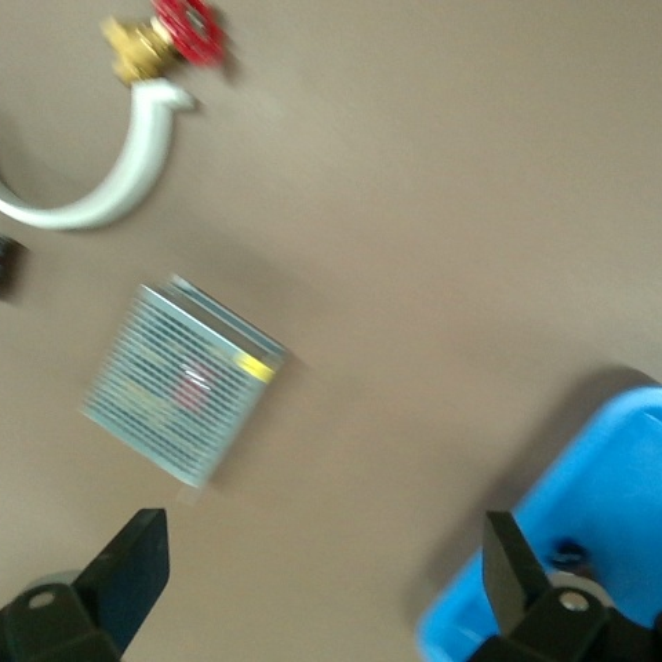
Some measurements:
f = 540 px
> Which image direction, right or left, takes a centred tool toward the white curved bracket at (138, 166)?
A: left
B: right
A
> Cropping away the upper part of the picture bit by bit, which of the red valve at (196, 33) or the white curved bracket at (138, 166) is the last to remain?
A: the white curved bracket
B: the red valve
A
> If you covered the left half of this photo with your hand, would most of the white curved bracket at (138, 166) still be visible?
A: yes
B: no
B
